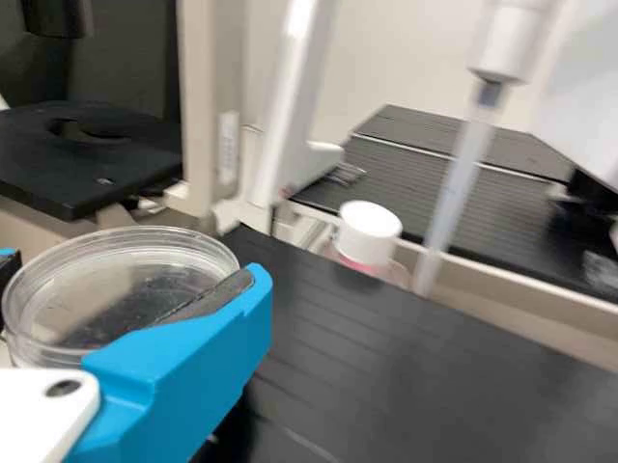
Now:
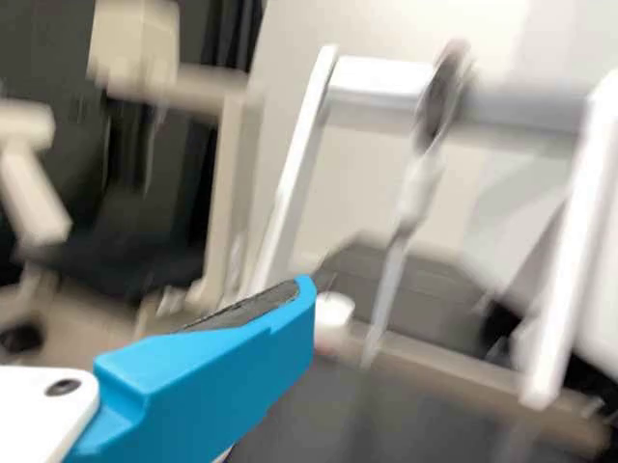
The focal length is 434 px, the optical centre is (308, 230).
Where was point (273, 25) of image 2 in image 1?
out of view
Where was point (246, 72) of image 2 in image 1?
out of view
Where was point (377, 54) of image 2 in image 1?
out of view
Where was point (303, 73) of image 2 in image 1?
out of view
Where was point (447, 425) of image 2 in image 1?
[571, 390]
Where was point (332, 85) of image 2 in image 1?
out of view
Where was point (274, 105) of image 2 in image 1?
out of view
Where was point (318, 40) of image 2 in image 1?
out of view
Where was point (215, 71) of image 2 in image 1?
out of view
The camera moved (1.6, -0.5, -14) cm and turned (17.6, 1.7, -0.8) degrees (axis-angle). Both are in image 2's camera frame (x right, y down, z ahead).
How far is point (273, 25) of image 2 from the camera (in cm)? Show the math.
Same point in image 1: out of view, so can't triangulate
Estimated depth ≈ 117.2 cm
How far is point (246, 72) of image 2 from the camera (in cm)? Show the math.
Same point in image 1: out of view, so can't triangulate
Estimated depth ≈ 120.1 cm
